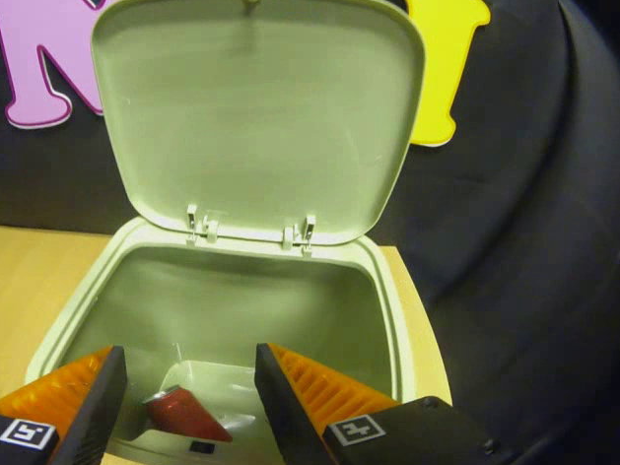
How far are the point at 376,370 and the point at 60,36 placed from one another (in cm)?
46.7

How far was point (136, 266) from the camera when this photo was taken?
0.742 ft

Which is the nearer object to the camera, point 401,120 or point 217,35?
point 217,35

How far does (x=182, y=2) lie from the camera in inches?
4.48

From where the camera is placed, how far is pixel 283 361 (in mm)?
135

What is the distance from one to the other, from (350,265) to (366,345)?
0.227 feet

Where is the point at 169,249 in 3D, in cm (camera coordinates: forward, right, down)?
(23.3, -10.9, 1.6)

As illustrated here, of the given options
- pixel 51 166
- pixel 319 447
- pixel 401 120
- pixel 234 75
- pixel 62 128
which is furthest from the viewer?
pixel 51 166

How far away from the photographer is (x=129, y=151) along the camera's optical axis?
0.179 metres

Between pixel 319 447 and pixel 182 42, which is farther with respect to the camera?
pixel 182 42

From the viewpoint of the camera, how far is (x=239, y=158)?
0.633ft

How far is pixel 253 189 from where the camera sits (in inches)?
8.34

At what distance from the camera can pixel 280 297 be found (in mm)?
303

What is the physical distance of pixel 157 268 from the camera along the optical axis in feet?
0.833

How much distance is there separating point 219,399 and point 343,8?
444 millimetres

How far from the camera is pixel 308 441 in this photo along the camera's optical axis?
7.9 cm

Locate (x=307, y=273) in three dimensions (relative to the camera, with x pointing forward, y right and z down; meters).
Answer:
(0.271, -0.001, 0.039)

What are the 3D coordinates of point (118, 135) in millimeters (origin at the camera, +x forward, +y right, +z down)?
(169, -117, -72)

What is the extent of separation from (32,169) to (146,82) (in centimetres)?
41.1

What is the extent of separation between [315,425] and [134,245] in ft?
0.627

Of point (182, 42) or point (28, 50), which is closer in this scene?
point (182, 42)

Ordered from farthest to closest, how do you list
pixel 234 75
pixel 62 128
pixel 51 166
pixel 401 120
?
pixel 51 166
pixel 62 128
pixel 401 120
pixel 234 75

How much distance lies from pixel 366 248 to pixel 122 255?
0.179m
